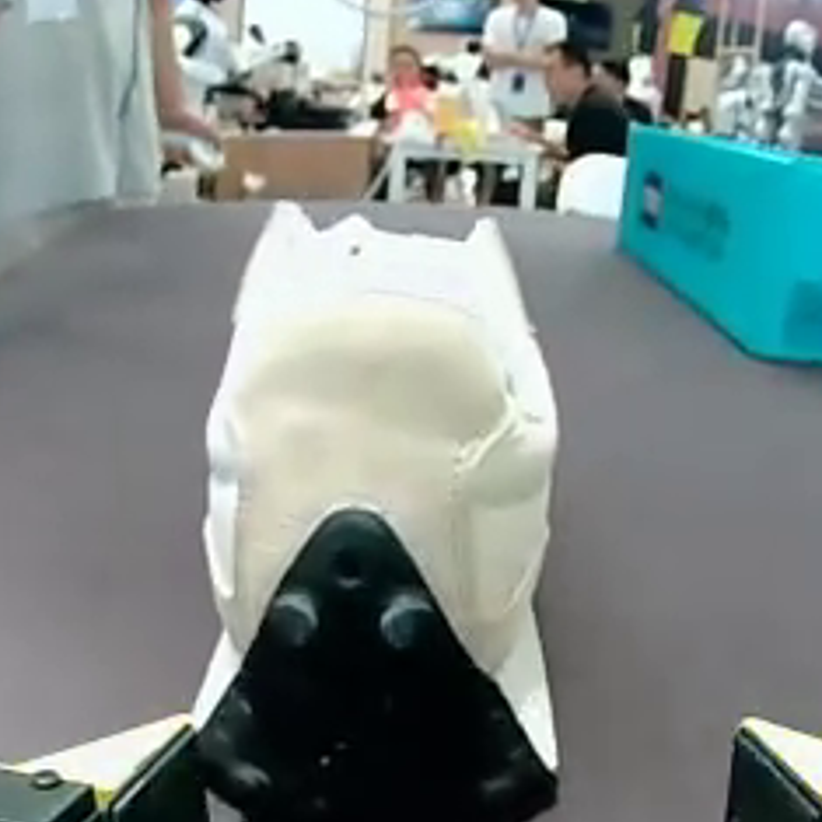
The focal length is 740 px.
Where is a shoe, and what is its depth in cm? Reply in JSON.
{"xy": [386, 424], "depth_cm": 13.0}
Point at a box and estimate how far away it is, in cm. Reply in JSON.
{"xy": [820, 260], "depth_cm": 45.1}
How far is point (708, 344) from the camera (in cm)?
50.6
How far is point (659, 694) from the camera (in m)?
0.206
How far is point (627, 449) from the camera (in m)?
0.348
